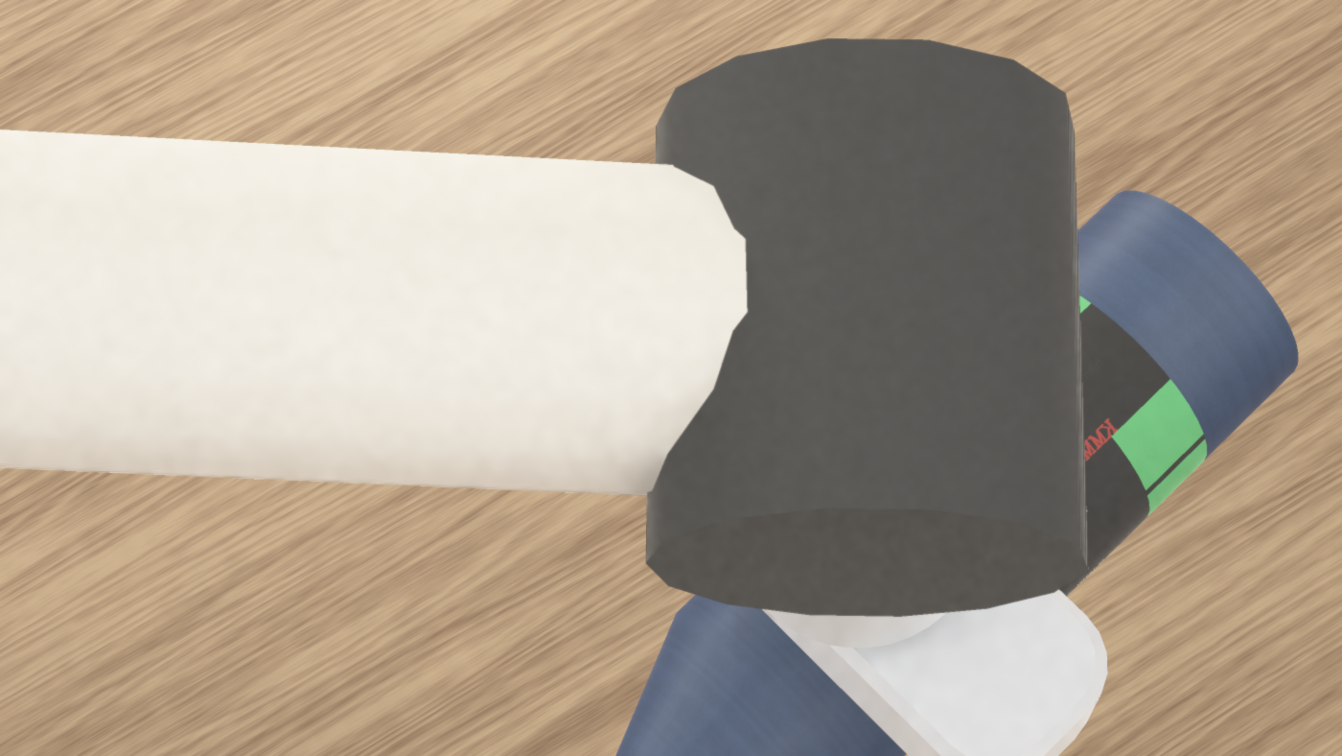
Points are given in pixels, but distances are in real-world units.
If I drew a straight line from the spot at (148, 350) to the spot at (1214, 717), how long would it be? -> 28 inches
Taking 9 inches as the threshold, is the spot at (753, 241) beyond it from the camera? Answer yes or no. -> yes
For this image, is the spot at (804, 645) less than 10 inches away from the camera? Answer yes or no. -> no
